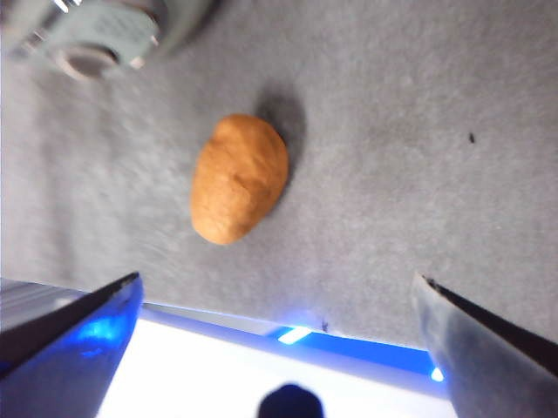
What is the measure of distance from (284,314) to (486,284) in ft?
0.498

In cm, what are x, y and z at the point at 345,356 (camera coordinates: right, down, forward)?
(4.4, 10.9, 28.9)

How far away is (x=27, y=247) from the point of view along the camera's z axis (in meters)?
0.572

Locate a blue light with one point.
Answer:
[296,335]

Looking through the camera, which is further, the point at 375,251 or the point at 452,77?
the point at 375,251

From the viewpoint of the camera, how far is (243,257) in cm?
33.0

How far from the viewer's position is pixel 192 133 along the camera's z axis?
34.1cm

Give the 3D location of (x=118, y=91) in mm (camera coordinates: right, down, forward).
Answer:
(-166, -115, 391)

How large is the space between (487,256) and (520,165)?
0.052 meters

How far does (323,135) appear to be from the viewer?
268mm

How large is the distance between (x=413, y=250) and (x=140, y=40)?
226 mm

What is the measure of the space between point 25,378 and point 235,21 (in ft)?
0.917

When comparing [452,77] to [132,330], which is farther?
[452,77]

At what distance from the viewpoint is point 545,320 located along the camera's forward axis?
21.0 cm

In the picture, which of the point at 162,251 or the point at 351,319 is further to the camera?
the point at 162,251

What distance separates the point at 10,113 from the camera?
53.5 centimetres

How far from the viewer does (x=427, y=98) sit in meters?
0.225

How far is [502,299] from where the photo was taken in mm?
220
